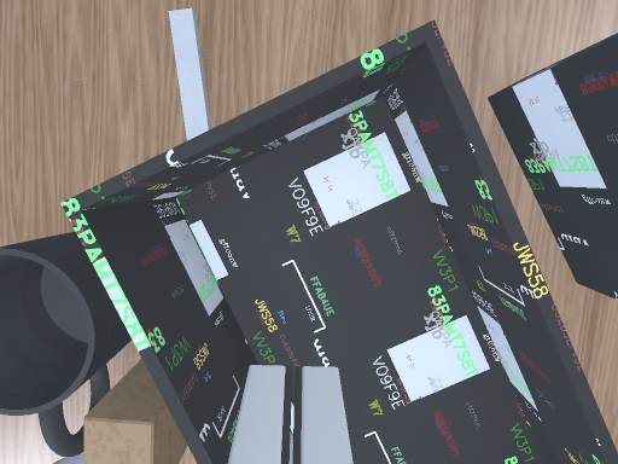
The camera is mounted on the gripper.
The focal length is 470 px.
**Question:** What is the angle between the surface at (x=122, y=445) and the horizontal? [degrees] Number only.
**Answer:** 0

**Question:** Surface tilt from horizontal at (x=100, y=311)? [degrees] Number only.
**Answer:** 90

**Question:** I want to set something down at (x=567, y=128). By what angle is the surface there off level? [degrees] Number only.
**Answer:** 90

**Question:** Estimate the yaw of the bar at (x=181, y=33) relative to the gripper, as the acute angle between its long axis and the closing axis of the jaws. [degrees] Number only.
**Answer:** 81

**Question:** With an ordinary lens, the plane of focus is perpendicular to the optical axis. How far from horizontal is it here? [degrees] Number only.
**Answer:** 7

